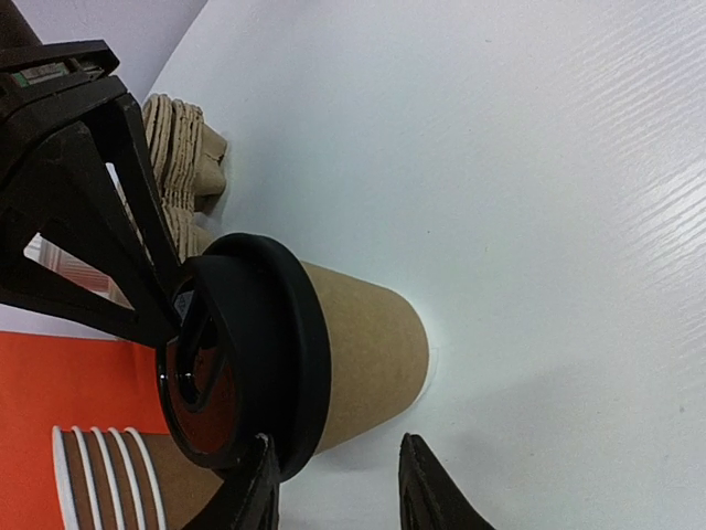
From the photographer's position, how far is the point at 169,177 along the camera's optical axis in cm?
27.6

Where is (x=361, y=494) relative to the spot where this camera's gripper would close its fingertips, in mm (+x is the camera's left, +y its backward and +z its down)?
(-11, -90, 79)

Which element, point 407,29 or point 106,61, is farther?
point 407,29

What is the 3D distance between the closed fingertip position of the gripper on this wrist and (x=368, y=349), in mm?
38

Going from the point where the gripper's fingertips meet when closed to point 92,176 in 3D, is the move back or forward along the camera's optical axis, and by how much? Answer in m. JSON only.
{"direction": "back", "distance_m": 0.020}

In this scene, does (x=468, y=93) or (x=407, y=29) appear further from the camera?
(x=407, y=29)

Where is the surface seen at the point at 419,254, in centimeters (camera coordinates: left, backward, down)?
(-3.8, -18.1, -0.2)

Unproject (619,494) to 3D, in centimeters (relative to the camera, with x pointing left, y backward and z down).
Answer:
(-10.8, -9.9, 9.2)

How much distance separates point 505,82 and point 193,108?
10.28 inches

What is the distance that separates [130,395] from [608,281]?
36.2 centimetres

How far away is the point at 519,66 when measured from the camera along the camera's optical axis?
15.3cm

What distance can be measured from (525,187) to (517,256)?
31 millimetres

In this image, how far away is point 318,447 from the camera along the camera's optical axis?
0.107 meters

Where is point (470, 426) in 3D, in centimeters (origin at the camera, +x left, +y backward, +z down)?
(-5.7, -15.0, 7.5)

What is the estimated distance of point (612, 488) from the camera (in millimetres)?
101

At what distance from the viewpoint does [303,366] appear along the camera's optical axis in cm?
9.1

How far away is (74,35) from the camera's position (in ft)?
1.672

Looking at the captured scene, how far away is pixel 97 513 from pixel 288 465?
140mm

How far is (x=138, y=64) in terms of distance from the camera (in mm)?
635

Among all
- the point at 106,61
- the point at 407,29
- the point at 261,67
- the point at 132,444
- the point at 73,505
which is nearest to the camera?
the point at 106,61

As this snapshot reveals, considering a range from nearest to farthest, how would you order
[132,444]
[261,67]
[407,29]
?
[132,444] < [407,29] < [261,67]

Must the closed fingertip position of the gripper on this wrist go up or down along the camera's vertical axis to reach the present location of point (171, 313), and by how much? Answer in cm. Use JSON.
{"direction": "up", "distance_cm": 3.5}

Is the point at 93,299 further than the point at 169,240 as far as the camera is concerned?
No

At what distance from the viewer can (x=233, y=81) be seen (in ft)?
1.184

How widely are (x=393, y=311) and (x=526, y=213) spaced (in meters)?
0.071

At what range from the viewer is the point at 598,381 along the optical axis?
116 mm

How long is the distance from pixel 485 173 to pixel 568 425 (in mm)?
115
